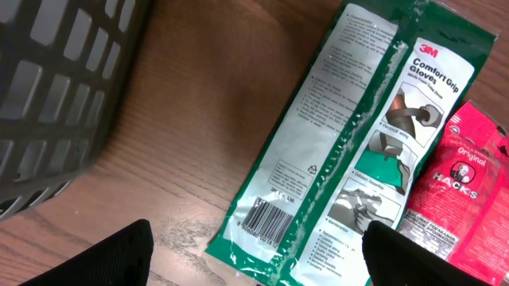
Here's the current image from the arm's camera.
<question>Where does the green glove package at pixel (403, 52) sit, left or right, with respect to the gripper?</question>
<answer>right</answer>
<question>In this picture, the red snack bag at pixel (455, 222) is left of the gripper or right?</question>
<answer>right</answer>
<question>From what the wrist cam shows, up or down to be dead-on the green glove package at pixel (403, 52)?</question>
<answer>up</answer>
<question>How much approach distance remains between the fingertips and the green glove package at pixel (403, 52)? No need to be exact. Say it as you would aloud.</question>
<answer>one hundred sixty-nine millimetres</answer>
